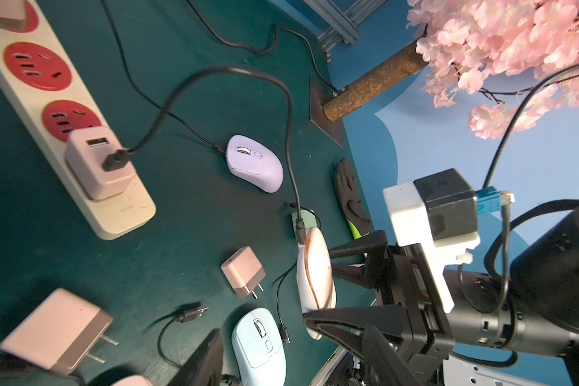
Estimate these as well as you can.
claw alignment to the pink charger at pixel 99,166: 13 centimetres to the left; 4 centimetres up.
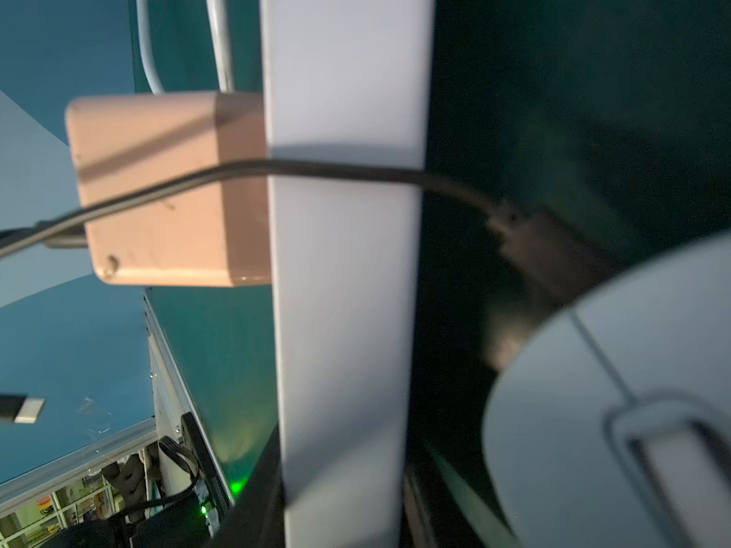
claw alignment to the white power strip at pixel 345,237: 0 centimetres to the right; 7 centimetres up.
